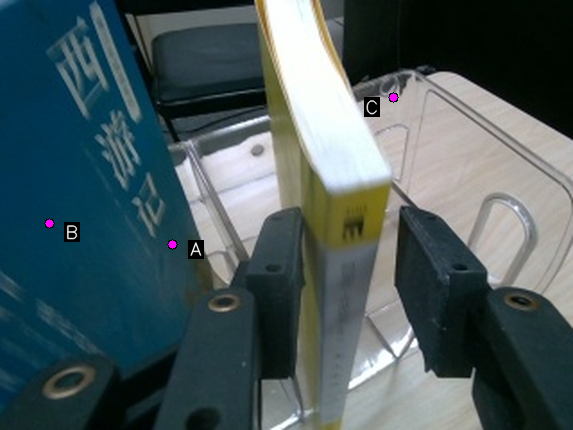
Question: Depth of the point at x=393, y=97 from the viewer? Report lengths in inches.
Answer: Close to 10.5 in.

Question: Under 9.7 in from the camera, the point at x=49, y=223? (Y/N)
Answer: Y

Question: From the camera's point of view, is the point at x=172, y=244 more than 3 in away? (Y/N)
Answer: Y

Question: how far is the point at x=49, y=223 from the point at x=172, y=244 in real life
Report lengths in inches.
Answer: Just about 4.1 in.

